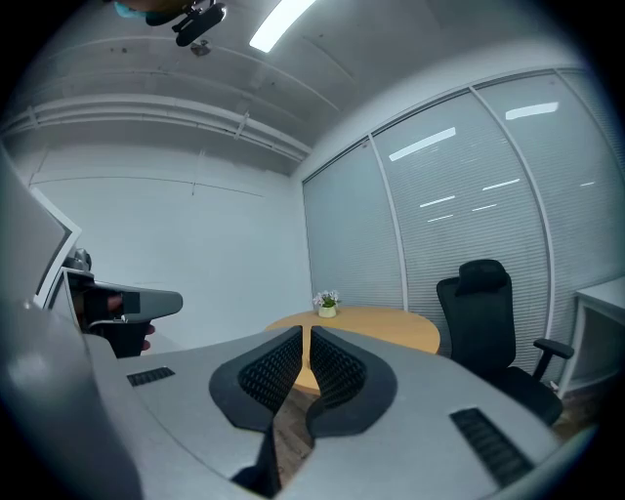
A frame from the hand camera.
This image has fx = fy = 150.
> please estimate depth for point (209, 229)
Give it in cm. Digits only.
130.8
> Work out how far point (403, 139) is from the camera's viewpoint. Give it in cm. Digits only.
98.2
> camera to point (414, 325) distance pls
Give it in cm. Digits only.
62.4
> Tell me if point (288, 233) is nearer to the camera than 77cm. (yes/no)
no
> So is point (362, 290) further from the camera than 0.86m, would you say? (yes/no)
yes
